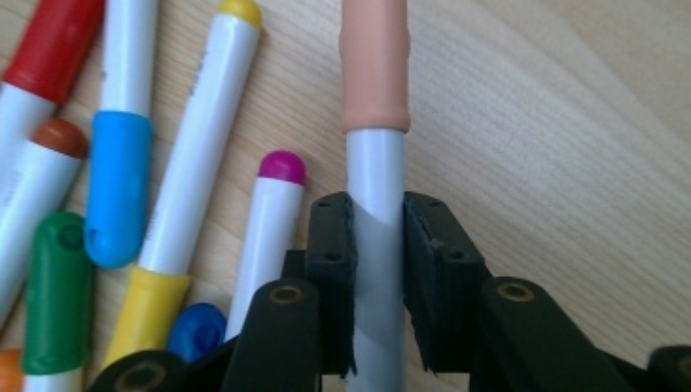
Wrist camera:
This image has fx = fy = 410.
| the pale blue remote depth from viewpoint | pale blue remote not found |
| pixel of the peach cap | (x=375, y=76) |
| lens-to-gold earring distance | not in frame |
